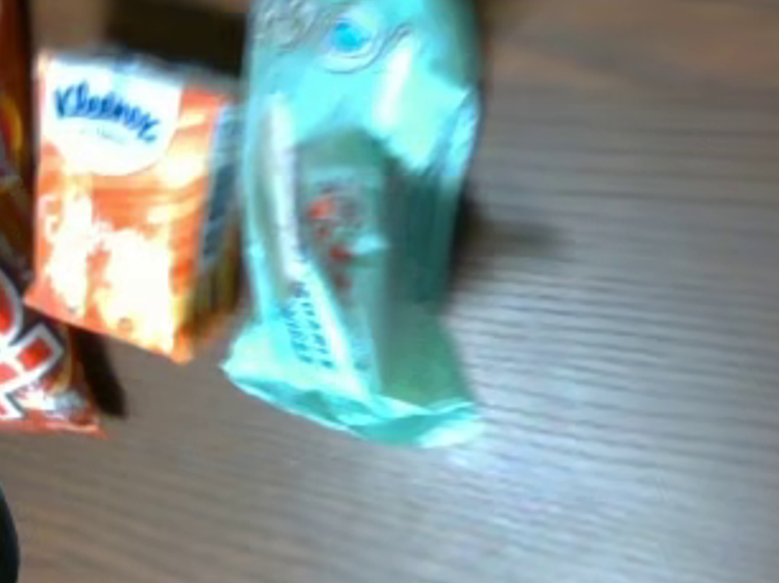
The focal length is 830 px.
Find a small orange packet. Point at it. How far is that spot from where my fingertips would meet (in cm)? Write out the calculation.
Where the fingertips would meet: at (402, 526), depth ≈ 9.5 cm
Small orange packet: at (138, 115), depth ≈ 19.7 cm
Forward = object depth − fingertip depth = 19.7 − 9.5 = 10.2 cm
Right of the fingertips ≈ -6.3 cm
Down from the fingertips ≈ -6.0 cm
Distance = √(forward² + right² + down²) = √(10.2² + (-6.3)² + (-6.0)²) = 13.4 cm
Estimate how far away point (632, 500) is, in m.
0.220
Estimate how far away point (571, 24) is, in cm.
19.1
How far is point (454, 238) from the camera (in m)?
0.214
